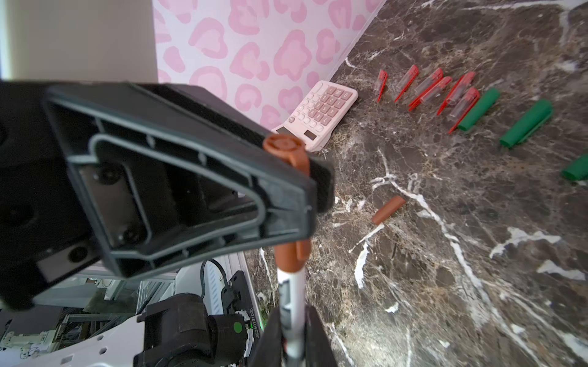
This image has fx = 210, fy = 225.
The white barrel at (290,291) and the pink calculator at (318,114): distance? Answer in a sentence.
Answer: The pink calculator at (318,114) lies at a distance from the white barrel at (290,291) of about 13.4 inches.
Need the farther of the white barrel at (290,291) and the brown-orange cap at (389,209) from the camera. Answer in a sentence.
Answer: Depth comparison of the white barrel at (290,291) and the brown-orange cap at (389,209): the farther is the brown-orange cap.
Between the spot at (252,297) and the spot at (446,274), which is further from where the shot was taken? Answer in a sentence.
Answer: Ranking the spot at (446,274) and the spot at (252,297) by depth, the farther comes out as the spot at (252,297).
From the camera's point of view, is the spot at (431,263) or the pink calculator at (318,114) farther away? Answer in a sentence.
Answer: Measured from the camera, the farther of the pink calculator at (318,114) and the spot at (431,263) is the pink calculator at (318,114).
What's the front-to-back distance from the spot at (443,167) to the spot at (248,314), relative to the camera? Answer in a sentence.
Answer: The distance from the camera to the spot at (248,314) exceeds that to the spot at (443,167) by 4.6 inches.
what's the gap in depth from the spot at (517,208) to the spot at (144,354)
Answer in a sentence.
Answer: The camera's distance to the spot at (144,354) is greater than its distance to the spot at (517,208) by 1.8 inches.
